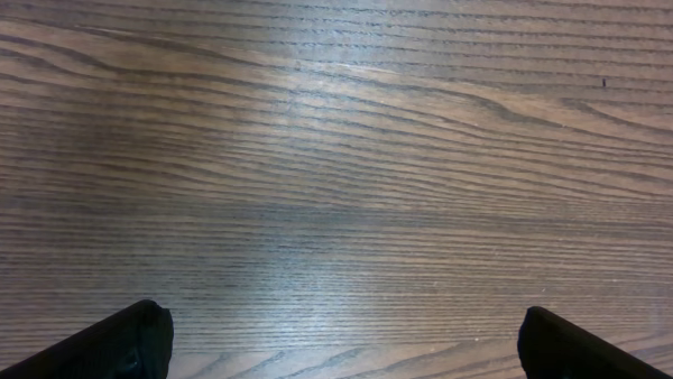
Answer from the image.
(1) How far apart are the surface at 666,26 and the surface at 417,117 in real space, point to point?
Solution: 16 centimeters
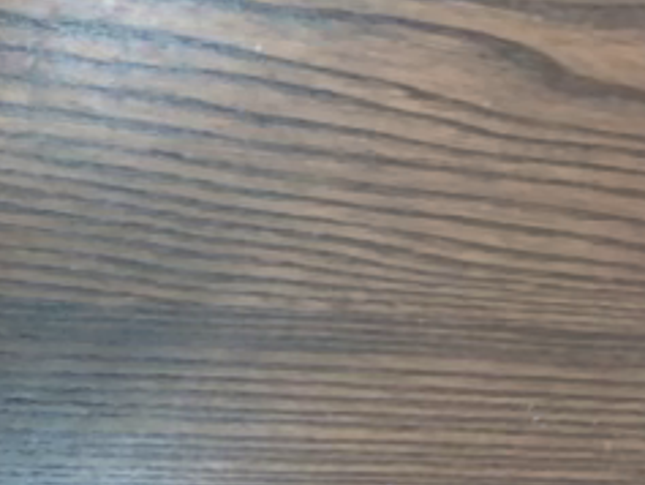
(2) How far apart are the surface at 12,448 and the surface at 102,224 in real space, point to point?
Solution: 5 centimeters
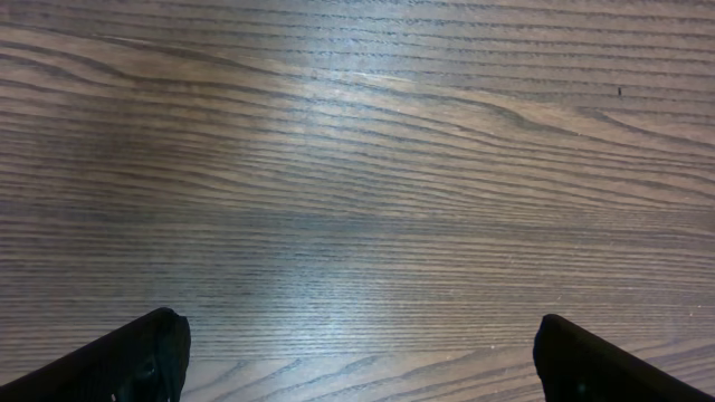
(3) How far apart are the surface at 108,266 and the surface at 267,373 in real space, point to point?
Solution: 10 centimeters
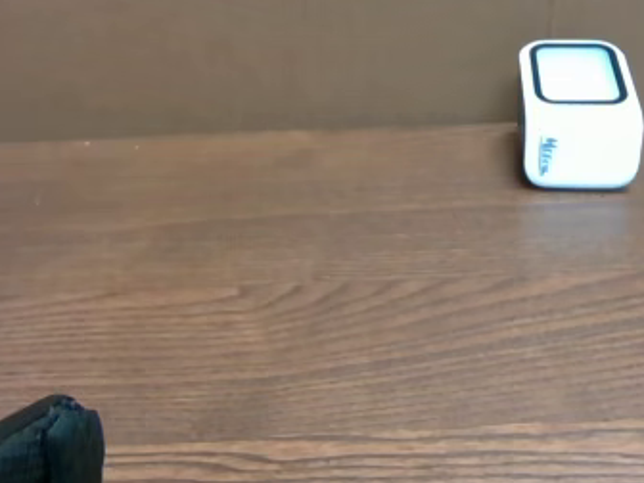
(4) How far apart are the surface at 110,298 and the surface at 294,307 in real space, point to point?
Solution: 12 centimeters
